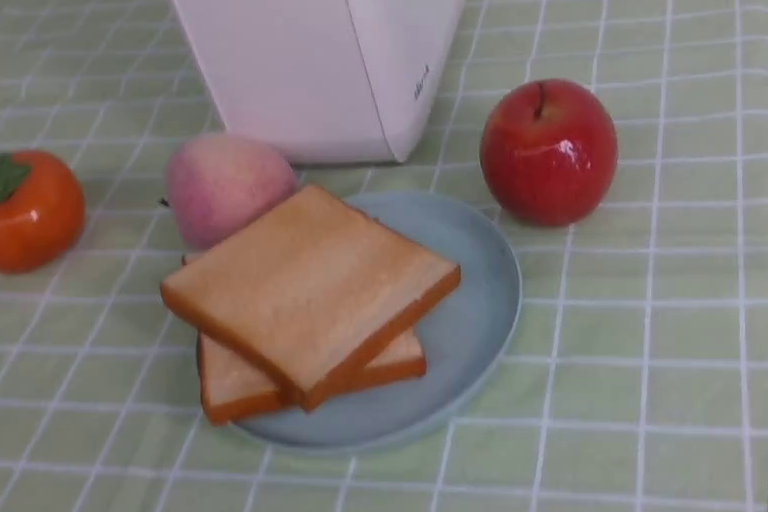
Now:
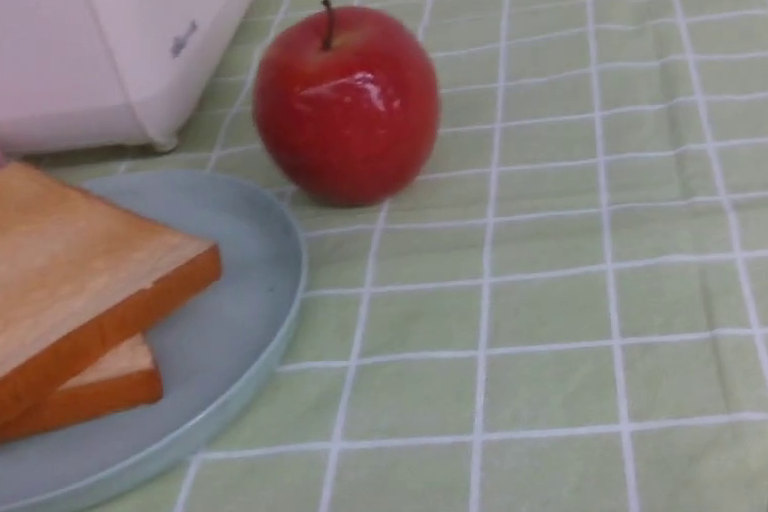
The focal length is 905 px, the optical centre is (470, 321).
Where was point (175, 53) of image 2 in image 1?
[416, 95]
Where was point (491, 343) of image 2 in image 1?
[652, 355]
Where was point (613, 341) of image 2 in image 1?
[741, 363]
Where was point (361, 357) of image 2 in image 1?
[559, 356]
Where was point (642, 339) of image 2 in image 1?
[762, 364]
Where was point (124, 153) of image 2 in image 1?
[370, 163]
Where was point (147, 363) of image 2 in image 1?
[418, 351]
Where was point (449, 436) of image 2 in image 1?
[623, 424]
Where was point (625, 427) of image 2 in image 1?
[746, 431]
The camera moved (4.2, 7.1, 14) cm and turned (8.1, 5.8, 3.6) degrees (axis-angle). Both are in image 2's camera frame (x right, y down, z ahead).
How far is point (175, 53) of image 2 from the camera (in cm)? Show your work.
Match in image 1: (416, 95)
Lens distortion: small
With the camera's turn undone = (416, 95) rotated by (-8.1, -5.8, -3.6) degrees = (316, 232)
Disparity in y = 232 - 53 = 179 px
Pixels from centre = 232 - 321 = -89 px
Depth = (focal length * move down - pixels from centre * move ahead) / disparity = (905 * 7.1 - (-89) * 14) / 179 = (6425.5 - (-1246)) / 179 = 7671.5 / 179 = 42.9 cm
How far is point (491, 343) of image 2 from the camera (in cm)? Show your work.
Match in image 1: (652, 355)
Lens distortion: small
With the camera's turn undone = (652, 355) rotated by (-8.1, -5.8, -3.6) degrees = (566, 474)
Disparity in y = 474 - 343 = 131 px
Pixels from centre = 474 - 321 = 153 px
Depth = (focal length * move down - pixels from centre * move ahead) / disparity = (905 * 7.1 - 153 * 14) / 131 = (6425.5 - 2142) / 131 = 4283.5 / 131 = 32.7 cm
